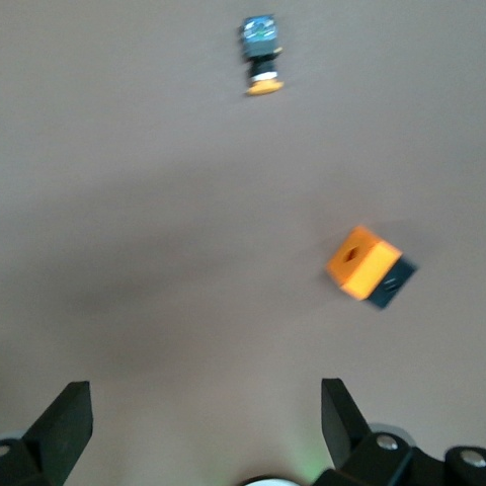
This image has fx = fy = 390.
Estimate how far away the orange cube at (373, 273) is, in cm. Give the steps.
Actual size: about 9.5 cm
Endpoints: (339, 246), (397, 291)
Apparent size = sqrt((397 - 339)^2 + (291 - 246)^2) = 73 px
Distance = focal length * actual size / apparent size = 390 * 9.5 / 73 = 50.8 cm
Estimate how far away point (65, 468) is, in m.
0.124
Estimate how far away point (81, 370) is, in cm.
57.7
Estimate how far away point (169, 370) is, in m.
0.586
